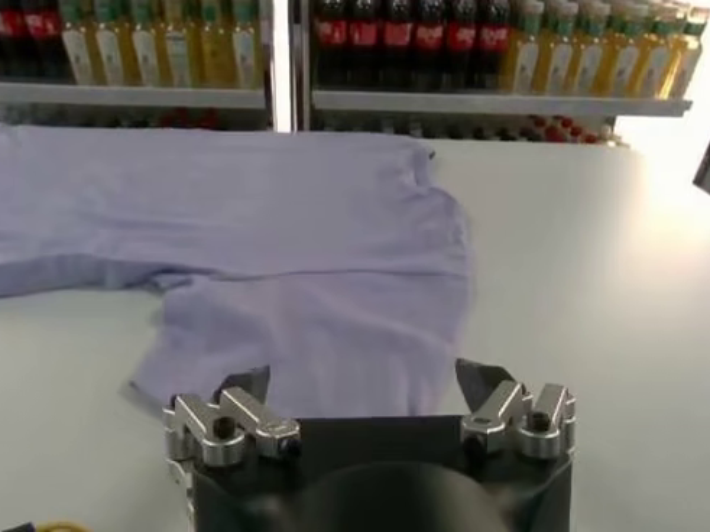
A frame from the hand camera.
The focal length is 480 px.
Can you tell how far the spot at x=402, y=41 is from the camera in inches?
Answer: 41.3 in.
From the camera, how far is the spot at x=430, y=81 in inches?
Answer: 43.2 in.
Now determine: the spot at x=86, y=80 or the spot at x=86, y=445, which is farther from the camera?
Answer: The spot at x=86, y=80.
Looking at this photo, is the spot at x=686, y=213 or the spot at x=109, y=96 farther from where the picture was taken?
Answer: The spot at x=109, y=96.
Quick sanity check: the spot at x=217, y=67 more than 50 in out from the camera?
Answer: No.
